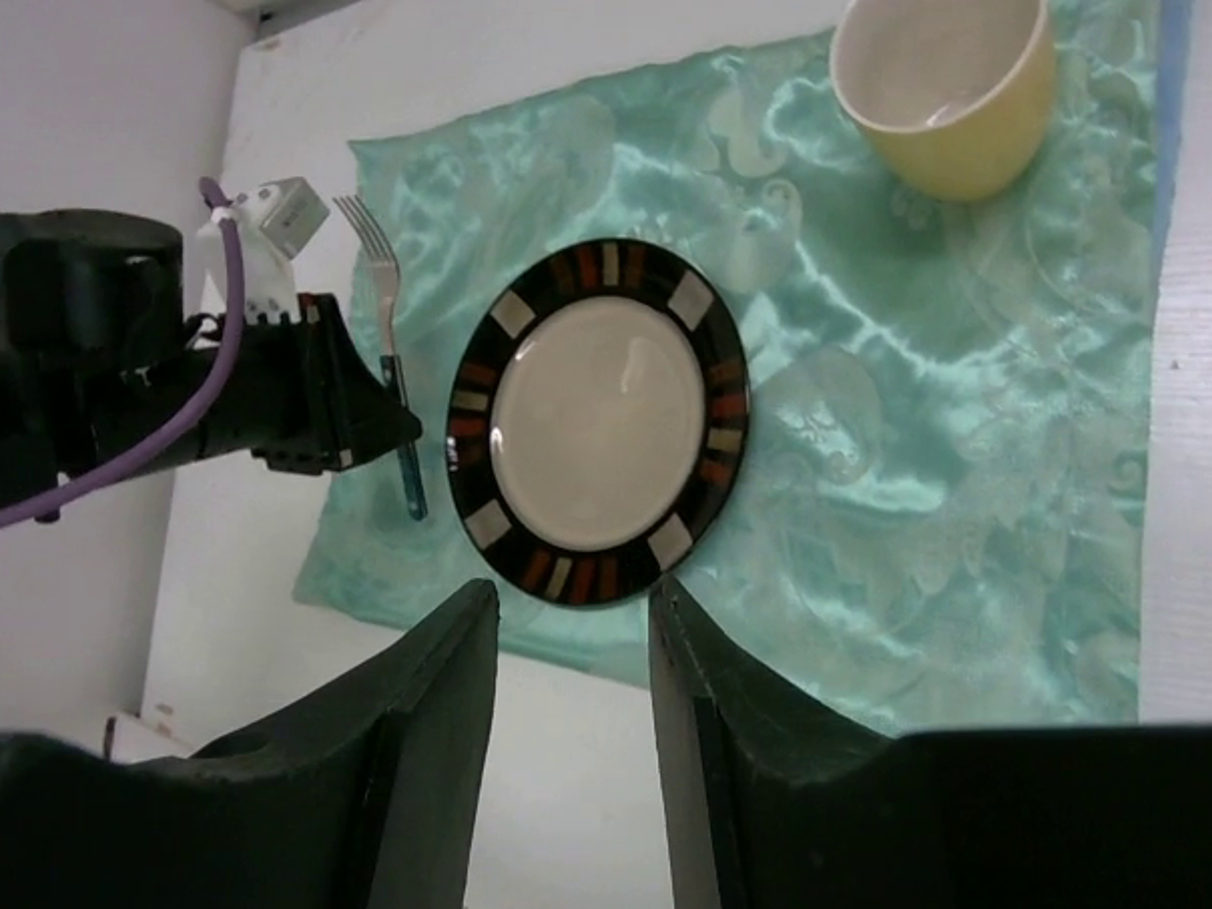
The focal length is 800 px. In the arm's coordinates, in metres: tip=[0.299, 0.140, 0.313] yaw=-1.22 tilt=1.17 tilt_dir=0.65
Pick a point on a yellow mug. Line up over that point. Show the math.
Yellow mug: at (946, 81)
Spot straight below the gripper: (932, 620)
Offset right in the picture ~ 0.041 m
Offset up in the picture ~ 0.241 m
Picture right, in the arm's axes = (cos(yaw), sin(yaw)) = (cos(-1.22), sin(-1.22)) = (0.344, -0.939)
Picture up, in the arm's axes = (-sin(yaw), cos(yaw)) = (0.939, 0.344)
Move = offset right * picture right + offset up * picture up = 0.041 * (0.344, -0.939) + 0.241 * (0.939, 0.344) = (0.240, 0.044) m
New position = tip + move = (0.299, 0.140) + (0.240, 0.044) = (0.539, 0.184) m
Distance to move = sqrt(0.240**2 + 0.044**2) = 0.244 m
Lined up before the move (within 0.02 m)? 0.244 >= 0.02, so no
